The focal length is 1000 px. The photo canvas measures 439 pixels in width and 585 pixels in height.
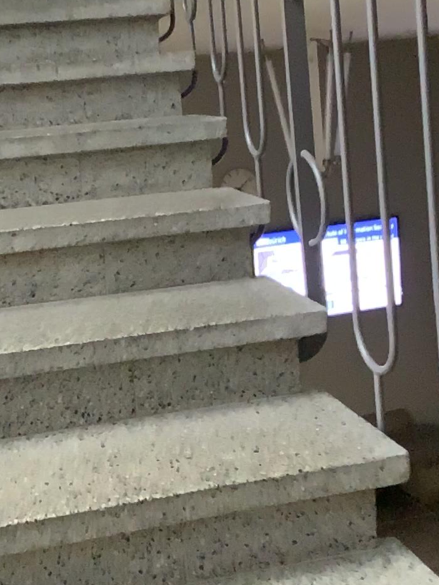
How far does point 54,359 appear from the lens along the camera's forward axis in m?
1.67

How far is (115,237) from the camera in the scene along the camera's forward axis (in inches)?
77.5

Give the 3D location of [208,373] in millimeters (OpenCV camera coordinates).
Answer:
(-20, 142, 1775)

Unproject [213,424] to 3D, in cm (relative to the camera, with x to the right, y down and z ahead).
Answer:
(-1, 22, 168)

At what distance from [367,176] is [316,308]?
0.25m

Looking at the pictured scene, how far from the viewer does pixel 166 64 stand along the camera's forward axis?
254 centimetres

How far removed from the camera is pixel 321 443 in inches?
62.3

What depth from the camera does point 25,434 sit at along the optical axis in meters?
1.68

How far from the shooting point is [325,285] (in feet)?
5.78

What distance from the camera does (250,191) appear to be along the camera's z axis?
213cm

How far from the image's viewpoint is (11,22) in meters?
2.72

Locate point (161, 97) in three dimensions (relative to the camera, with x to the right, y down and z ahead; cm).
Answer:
(-14, -49, 248)

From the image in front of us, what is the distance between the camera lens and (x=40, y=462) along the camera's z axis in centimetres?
158
